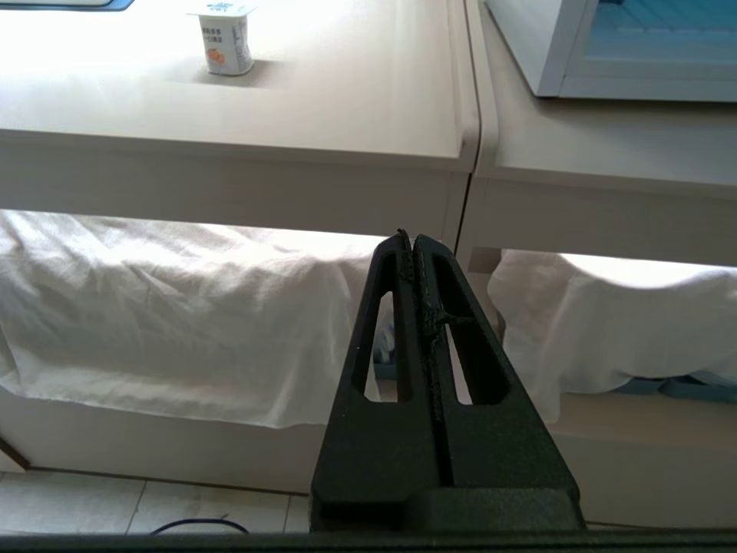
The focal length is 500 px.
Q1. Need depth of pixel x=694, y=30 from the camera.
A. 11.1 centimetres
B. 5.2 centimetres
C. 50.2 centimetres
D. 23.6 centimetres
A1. C

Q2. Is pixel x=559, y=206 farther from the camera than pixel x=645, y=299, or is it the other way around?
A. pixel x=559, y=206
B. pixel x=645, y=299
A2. B

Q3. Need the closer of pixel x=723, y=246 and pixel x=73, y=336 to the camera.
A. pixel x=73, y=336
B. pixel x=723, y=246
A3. B

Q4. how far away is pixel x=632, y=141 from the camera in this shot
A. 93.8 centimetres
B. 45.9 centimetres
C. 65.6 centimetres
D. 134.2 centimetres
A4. B

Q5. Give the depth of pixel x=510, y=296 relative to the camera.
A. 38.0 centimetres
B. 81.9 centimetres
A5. B

